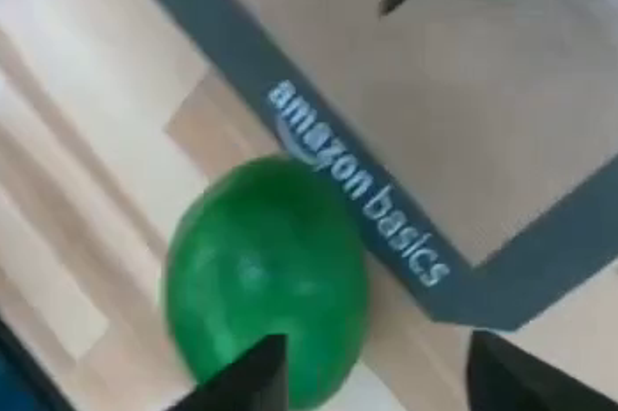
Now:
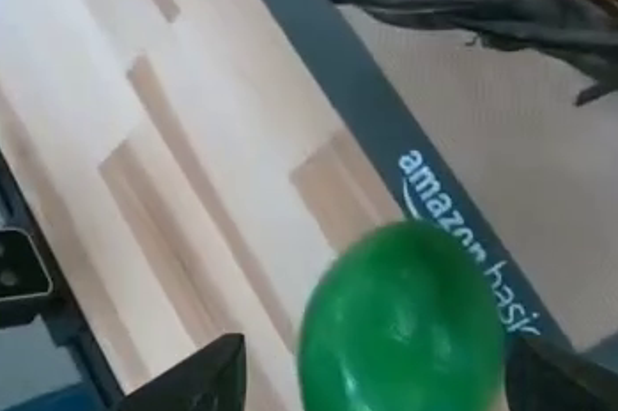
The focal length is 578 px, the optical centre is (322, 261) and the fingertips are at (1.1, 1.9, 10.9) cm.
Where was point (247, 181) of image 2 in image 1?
[123, 140]
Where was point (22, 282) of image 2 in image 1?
out of view
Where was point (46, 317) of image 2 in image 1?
out of view
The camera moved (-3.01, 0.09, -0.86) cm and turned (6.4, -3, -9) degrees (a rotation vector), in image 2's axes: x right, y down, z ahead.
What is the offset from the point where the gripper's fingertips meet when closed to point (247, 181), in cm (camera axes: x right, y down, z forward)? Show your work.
In image 1: (123, 140)
Lens distortion: small
Without the rotation = (123, 140) rotated by (-6.4, 3, 9) degrees = (175, 181)
Disparity in x = 175 - 247 = -72 px
Pixels from centre = 175 - 322 = -147 px
Depth = (focal length * move right - pixels from centre * move ahead) / disparity = (578 * (-3.01) - (-147) * (-0.86)) / (-72) = (-1739.78 - 126.42) / (-72) = -1866.2 / (-72) = 25.9 cm
Right of the camera = (x - centre x) * depth / focal length = (247 - 322) * 25.9 / 578 = -3.4 cm
Down from the camera = (y - centre y) * depth / focal length = (181 - 261) * 25.9 / 578 = -3.6 cm
Offset = (right, down, depth) - fingertips = (-3.4, -3.6, 25.9) - (1.1, 1.9, 10.9) = (-4.5, -5.5, 15.0) cm
Between the fingers? no
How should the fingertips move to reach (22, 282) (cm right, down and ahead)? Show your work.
In image 1: out of view, so can't triangulate
Estimated depth ~ 29.0 cm
Right of the camera ~ -15.2 cm
Down from the camera ~ 1.0 cm
Offset = (right, down, depth) - fingertips = (-15.2, 1.0, 29.0) - (1.1, 1.9, 10.9) = (-16.3, -0.9, 18.1) cm
Between the fingers? no
